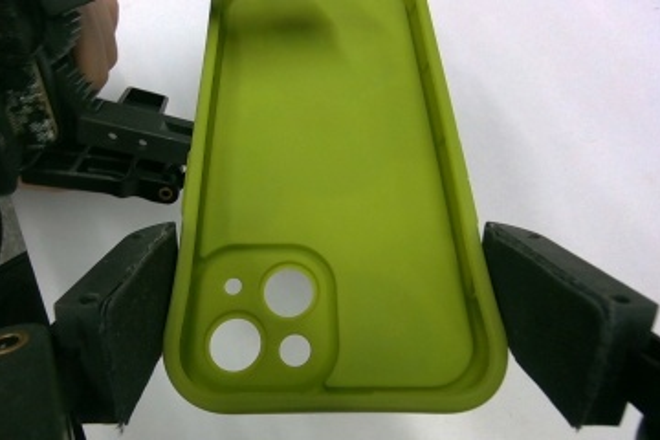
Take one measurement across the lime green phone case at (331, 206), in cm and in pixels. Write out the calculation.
True span: about 6.8 cm
Opposite edges: (184, 206), (472, 206)
Span in the image = 472 - 184 = 288 px
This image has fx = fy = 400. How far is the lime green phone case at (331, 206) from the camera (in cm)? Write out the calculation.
Depth = focal length * true span / span in the image = 400 * 6.8 / 288 = 9.4 cm
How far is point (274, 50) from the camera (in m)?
0.13
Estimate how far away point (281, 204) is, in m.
0.10
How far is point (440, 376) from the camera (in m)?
0.08
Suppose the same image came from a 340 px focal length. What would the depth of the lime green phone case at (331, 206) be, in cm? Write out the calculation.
Depth = focal length * true span / span in the image = 340 * 6.8 / 288 = 8.0 cm
